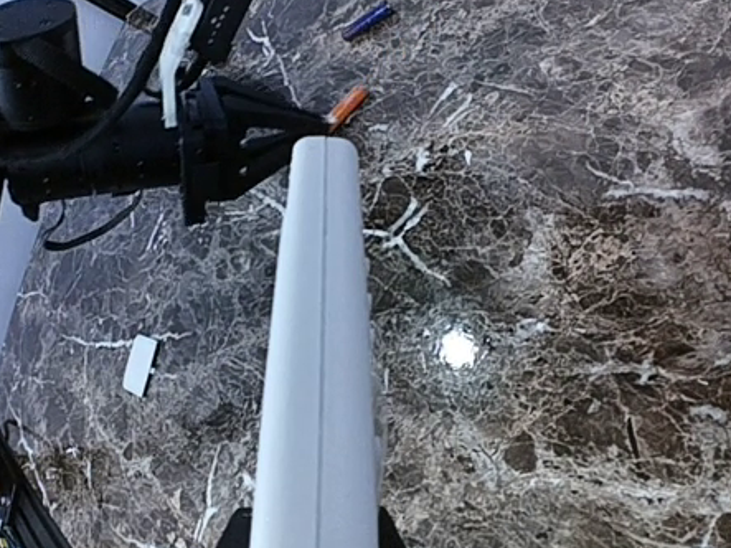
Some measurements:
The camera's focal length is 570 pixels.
Of the surface at [598, 10] and the surface at [419, 28], the one sitting further away is the surface at [419, 28].
The 3D distance between the surface at [419, 28] and the surface at [451, 344] comes to 21.0 centimeters.
Relative to the camera, the surface at [472, 14] sits at a depth of 32.3 centimeters.
When the surface at [451, 344] and the surface at [314, 406] are compared by distance to the camera, the closer is the surface at [314, 406].
From the viewpoint of this photo, the surface at [294, 396] is 7.9 centimeters away.
Measured from the camera, the surface at [680, 309] is 20.4 centimeters away.
The surface at [314, 406] lies at a distance from the surface at [472, 14] of about 31.2 centimeters.
